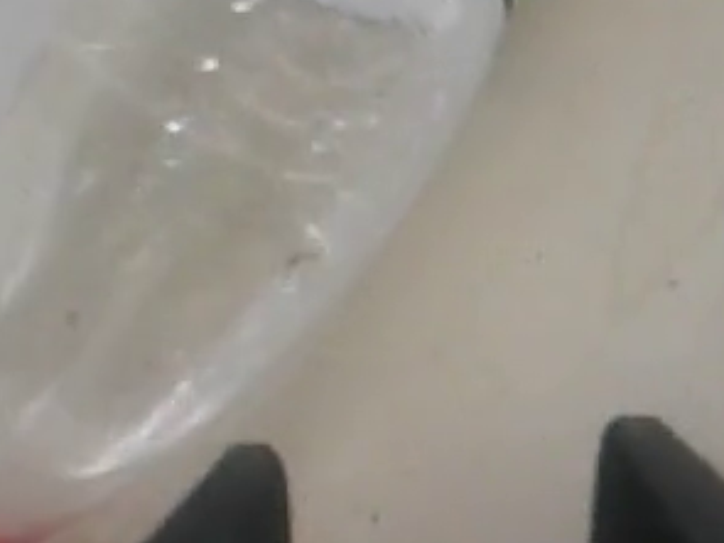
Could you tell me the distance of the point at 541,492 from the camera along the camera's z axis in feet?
0.462

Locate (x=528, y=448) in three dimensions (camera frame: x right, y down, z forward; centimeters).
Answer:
(2.0, 2.1, 14.3)

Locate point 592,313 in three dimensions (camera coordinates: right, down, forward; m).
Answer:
(0.028, 0.005, 0.146)

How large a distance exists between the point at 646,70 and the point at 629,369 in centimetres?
4.0

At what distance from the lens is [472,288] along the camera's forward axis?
154 mm

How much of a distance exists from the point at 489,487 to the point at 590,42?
0.060 metres

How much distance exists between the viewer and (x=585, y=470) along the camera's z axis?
5.49 inches

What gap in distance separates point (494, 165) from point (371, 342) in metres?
0.028

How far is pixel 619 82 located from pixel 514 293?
0.031 meters

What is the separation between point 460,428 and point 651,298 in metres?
0.028

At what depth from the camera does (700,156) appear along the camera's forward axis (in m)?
0.147

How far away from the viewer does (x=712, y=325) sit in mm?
139

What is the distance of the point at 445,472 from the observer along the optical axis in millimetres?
147

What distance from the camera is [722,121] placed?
0.147 metres

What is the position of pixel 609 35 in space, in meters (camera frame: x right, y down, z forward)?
(0.033, -0.031, 0.158)

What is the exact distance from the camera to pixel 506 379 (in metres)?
0.147

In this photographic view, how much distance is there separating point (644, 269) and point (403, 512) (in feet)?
0.136

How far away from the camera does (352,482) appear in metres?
0.151
